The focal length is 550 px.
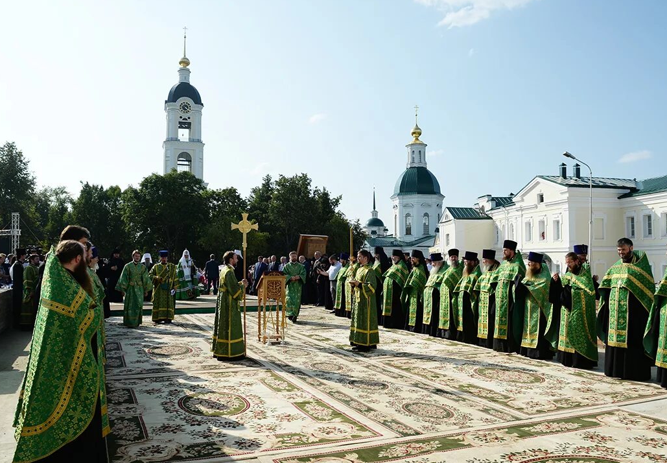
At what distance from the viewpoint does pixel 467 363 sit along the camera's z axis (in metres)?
8.62

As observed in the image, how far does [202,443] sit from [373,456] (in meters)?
1.44

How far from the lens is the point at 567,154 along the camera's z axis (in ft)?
82.7

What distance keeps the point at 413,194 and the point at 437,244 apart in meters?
15.4

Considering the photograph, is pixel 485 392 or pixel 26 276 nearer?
pixel 485 392

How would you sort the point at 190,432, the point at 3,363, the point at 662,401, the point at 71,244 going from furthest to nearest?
the point at 3,363
the point at 662,401
the point at 190,432
the point at 71,244

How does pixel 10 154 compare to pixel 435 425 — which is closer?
pixel 435 425

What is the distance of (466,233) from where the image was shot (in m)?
51.8

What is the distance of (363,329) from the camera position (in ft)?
31.5

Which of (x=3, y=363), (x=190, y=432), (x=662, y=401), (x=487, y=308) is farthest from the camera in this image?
(x=487, y=308)

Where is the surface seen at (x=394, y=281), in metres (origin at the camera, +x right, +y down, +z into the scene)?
(1.51, 1.25, 13.63)

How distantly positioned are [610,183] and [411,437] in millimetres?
43508

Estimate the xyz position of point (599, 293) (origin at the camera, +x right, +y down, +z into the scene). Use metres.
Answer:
(3.88, 0.90, 8.02)

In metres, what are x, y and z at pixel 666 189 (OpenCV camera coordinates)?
(21.72, -2.71, 36.14)

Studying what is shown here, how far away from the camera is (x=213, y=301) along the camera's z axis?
1974 cm

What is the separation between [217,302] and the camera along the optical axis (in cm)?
886

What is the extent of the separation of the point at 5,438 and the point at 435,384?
15.5 feet

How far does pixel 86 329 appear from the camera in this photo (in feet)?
12.9

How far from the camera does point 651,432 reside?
497 cm

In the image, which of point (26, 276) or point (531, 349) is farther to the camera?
point (26, 276)

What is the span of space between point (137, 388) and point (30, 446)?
9.84 ft

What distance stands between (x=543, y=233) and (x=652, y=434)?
41.7 m

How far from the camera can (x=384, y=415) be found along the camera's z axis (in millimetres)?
5500
